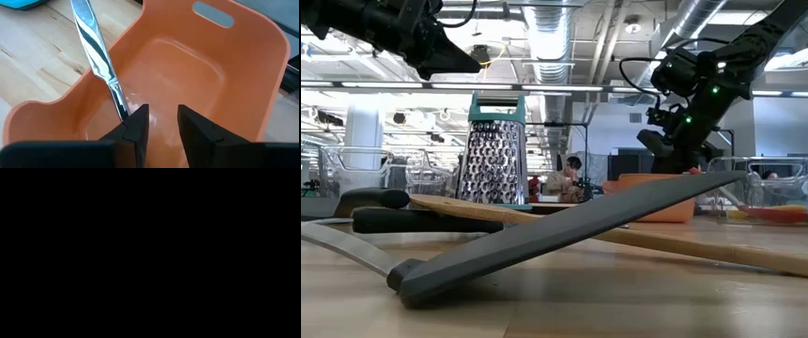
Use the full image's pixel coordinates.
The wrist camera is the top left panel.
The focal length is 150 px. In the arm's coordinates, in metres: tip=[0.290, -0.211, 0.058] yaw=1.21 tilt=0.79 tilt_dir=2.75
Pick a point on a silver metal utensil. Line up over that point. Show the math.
Silver metal utensil: pixel (95, 46)
Where the gripper would land: (156, 126)
Gap right in the image ≈ -0.055 m
Gap up in the image ≈ 0.051 m
Image right, in the arm's axes = (cos(yaw), sin(yaw)) = (cos(1.21), sin(1.21)) = (0.353, 0.936)
Image up, in the arm's axes = (-sin(yaw), cos(yaw)) = (-0.936, 0.353)
Move = gap right × image right + gap up × image up = -0.055 × (0.353, 0.936) + 0.051 × (-0.936, 0.353) = (-0.067, -0.033) m
Goal = tip + move = (0.290, -0.211) + (-0.067, -0.033) = (0.223, -0.244) m
Length of the move = √((-0.067)² + (-0.033)²) = 0.075 m
Already lined up (within 0.02 m)? 0.075 ≥ 0.02, so no
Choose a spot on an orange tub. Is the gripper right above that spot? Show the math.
Orange tub: pixel (243, 60)
Where the gripper would land: (156, 126)
Gap right in the image ≈ 0.091 m
Gap up in the image ≈ 0.063 m
Image right, in the arm's axes = (cos(yaw), sin(yaw)) = (cos(1.21), sin(1.21)) = (0.353, 0.936)
Image up, in the arm's axes = (-sin(yaw), cos(yaw)) = (-0.936, 0.353)
Move = gap right × image right + gap up × image up = 0.091 × (0.353, 0.936) + 0.063 × (-0.936, 0.353) = (-0.027, 0.107) m
Goal = tip + move = (0.290, -0.211) + (-0.027, 0.107) = (0.263, -0.104) m
Length of the move = √((-0.027)² + 0.107²) = 0.110 m
Lined up (within 0.02 m)? 0.110 ≥ 0.02, so no
